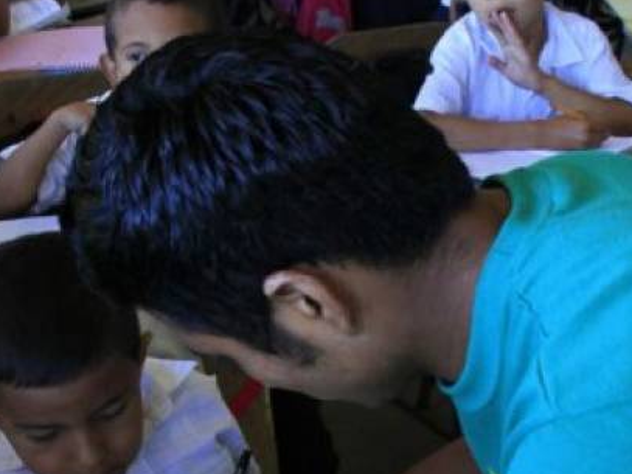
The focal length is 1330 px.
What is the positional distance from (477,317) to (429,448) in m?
2.01

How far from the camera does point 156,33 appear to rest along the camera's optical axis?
2398 millimetres

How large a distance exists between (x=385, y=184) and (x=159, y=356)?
899 mm

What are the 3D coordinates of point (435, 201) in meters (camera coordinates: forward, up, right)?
(0.92, 0.02, 0.08)

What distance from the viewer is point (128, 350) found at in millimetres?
1440

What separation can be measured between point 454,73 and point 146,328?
1240mm

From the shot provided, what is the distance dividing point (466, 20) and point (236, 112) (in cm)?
198

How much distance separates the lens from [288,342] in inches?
36.9

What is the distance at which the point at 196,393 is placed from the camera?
1.52 meters

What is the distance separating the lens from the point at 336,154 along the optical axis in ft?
2.93

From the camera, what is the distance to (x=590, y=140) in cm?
253

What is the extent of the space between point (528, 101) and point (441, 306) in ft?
6.28

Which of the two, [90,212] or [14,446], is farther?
[14,446]

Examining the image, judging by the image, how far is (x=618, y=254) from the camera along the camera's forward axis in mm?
854

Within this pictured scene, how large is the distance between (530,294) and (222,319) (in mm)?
214

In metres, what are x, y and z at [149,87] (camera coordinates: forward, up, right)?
(0.94, 0.11, -0.12)

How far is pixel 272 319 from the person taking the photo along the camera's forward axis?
3.01 ft

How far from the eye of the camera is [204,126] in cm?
89

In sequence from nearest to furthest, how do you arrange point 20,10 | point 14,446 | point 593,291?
point 593,291 → point 14,446 → point 20,10

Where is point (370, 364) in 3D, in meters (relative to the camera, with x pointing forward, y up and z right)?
(0.96, -0.09, 0.04)

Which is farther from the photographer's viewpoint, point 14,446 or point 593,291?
point 14,446

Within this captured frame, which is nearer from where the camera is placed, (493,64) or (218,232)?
(218,232)

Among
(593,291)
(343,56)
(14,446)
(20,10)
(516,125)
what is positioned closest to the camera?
(593,291)
